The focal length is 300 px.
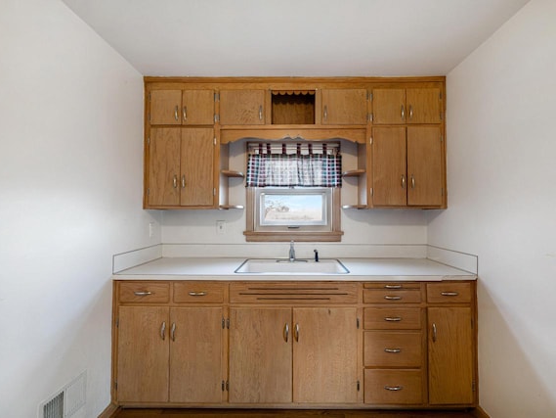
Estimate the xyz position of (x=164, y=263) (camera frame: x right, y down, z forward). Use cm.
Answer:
(-91, 44, 245)

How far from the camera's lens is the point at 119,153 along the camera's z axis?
2146 mm

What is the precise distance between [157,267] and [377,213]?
6.24 ft

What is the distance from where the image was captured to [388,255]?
8.83ft

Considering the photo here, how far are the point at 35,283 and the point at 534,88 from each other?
263 cm

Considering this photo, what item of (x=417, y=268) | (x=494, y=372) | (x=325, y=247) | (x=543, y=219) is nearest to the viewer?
(x=543, y=219)

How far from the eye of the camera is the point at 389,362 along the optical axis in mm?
1972

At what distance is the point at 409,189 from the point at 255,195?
1332mm

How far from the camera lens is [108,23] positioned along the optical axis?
1783mm

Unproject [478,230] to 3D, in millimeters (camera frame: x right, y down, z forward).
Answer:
(1327, 142, 1934)

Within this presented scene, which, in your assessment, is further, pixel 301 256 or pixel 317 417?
pixel 301 256

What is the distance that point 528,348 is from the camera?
152cm

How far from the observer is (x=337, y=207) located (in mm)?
2731

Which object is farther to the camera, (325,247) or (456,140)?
(325,247)

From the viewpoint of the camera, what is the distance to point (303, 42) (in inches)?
75.0

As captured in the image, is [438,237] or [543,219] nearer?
[543,219]

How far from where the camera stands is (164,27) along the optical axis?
1805mm

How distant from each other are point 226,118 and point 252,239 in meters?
1.07

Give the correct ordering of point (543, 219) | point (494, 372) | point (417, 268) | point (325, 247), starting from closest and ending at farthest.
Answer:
point (543, 219), point (494, 372), point (417, 268), point (325, 247)

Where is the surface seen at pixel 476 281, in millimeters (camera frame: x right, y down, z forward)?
(1330, 484, 1957)

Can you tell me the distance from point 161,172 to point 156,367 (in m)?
1.42

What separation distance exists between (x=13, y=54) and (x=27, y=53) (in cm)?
8

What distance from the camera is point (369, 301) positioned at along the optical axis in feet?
6.54
